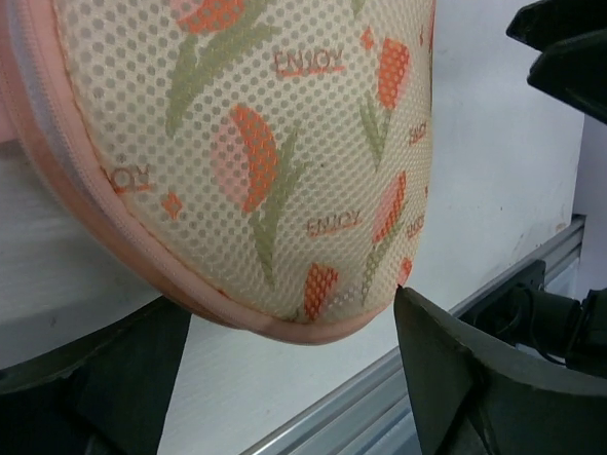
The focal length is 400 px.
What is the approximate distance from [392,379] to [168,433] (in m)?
0.172

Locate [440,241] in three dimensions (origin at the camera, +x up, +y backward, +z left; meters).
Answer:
(-0.011, -0.315, -0.109)

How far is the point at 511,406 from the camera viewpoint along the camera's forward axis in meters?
0.066

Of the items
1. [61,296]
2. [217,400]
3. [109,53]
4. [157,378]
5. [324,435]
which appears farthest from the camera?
[324,435]

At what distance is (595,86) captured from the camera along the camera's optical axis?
0.131 meters

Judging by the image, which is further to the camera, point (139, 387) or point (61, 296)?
point (61, 296)

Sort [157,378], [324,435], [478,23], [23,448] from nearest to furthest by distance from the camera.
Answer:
[23,448] < [157,378] < [324,435] < [478,23]

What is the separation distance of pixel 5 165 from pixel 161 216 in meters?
0.063

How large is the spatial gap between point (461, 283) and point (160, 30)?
0.330 m

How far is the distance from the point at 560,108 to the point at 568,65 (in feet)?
1.331

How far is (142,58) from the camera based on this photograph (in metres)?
0.092

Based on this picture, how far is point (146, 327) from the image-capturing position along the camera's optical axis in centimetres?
11.1

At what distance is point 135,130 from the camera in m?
0.093

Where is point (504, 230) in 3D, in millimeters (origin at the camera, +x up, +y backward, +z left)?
(-3, -405, -209)

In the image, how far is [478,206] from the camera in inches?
13.87

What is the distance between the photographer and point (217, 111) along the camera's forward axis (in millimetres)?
105

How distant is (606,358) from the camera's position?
0.334 meters

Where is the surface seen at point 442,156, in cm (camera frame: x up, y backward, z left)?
(5.3, -29.6, -10.4)

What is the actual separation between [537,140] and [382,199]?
372mm

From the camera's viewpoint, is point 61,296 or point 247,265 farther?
point 61,296

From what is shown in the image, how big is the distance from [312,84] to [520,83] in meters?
0.340

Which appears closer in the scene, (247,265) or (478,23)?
(247,265)

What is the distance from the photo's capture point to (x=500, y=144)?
0.364 metres
